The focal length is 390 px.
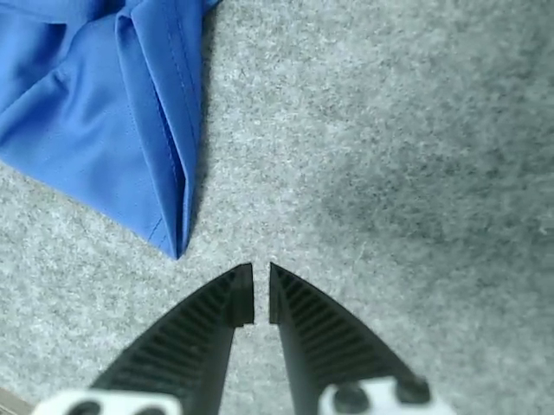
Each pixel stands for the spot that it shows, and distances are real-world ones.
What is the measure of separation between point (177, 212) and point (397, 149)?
9.0cm

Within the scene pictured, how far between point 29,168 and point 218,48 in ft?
0.321

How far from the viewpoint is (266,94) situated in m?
0.150

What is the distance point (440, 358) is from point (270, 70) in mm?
128

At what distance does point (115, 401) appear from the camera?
0.241ft

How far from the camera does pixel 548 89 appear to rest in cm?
13.0

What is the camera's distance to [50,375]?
19.6 cm

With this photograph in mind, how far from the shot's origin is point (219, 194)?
0.161m

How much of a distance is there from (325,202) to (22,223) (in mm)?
141

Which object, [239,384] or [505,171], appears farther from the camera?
[239,384]

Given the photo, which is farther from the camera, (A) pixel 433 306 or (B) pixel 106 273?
(B) pixel 106 273

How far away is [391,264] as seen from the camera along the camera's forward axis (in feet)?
0.492

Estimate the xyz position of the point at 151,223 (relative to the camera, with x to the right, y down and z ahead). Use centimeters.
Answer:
(-5.2, 0.6, 16.4)

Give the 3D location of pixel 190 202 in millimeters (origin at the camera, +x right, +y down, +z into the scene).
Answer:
(-34, -2, 159)

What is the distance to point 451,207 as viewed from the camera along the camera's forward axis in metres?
0.142

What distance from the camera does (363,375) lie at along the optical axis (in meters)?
0.081

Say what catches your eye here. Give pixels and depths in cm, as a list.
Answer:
- blue shirt (95,111): 15.7 cm

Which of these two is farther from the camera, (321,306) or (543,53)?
(543,53)
